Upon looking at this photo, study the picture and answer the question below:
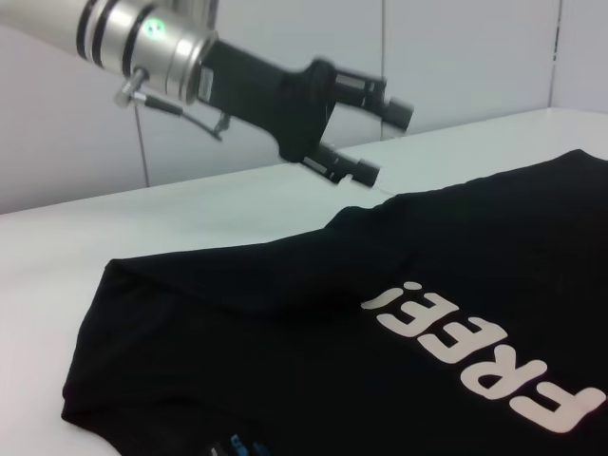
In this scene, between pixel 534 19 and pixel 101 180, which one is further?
pixel 534 19

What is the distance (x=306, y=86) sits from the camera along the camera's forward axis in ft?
1.47

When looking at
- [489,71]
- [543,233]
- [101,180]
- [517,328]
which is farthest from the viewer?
[489,71]

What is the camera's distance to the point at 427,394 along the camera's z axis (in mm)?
327

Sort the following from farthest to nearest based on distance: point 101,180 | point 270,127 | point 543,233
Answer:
point 101,180
point 543,233
point 270,127

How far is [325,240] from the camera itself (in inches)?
21.48

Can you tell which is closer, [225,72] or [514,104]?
[225,72]

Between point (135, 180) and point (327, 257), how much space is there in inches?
16.56

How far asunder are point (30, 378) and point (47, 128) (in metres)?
0.48

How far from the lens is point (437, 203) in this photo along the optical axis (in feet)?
2.09

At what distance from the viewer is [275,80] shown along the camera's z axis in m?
0.45

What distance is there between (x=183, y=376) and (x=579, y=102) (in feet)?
3.29

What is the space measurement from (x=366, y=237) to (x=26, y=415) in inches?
12.71

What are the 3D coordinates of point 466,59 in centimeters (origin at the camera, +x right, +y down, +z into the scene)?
(27.6, -29.8, 101.7)

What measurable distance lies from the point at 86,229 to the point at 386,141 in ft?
1.73

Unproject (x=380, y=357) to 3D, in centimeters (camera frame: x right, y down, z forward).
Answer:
(4.5, 8.1, 36.4)

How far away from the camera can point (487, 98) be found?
1072 millimetres

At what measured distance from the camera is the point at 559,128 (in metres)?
0.99

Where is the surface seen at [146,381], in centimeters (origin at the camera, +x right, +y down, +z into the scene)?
(-9.8, 9.2, 34.9)

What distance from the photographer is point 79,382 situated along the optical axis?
13.79 inches

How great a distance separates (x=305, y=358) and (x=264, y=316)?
6.2 centimetres

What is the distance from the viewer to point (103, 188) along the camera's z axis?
0.81 m

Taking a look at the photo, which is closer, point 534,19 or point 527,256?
point 527,256
